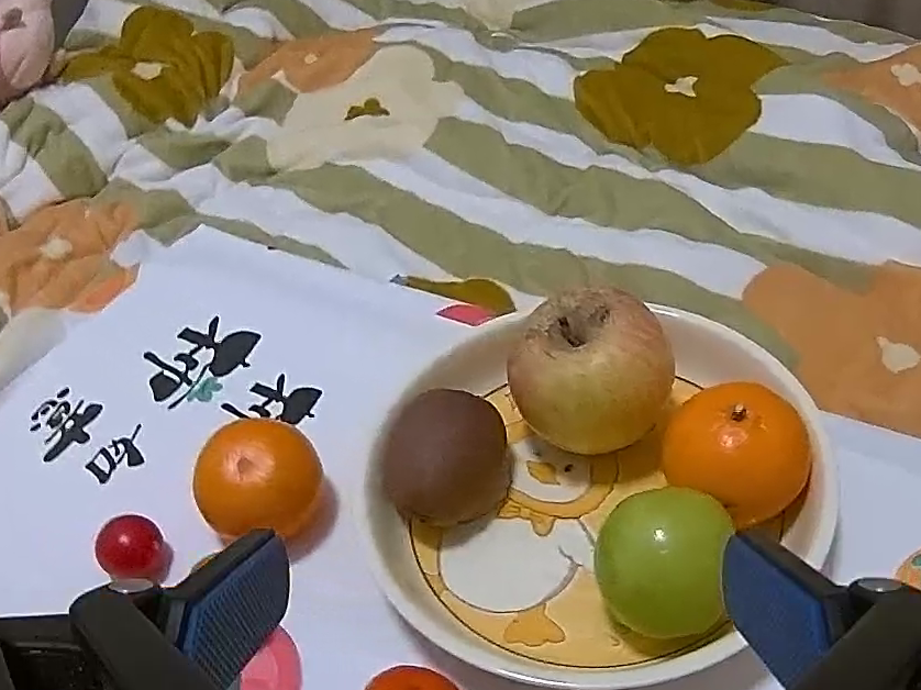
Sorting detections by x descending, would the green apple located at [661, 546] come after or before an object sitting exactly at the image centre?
before

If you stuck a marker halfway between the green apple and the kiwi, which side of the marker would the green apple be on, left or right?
right

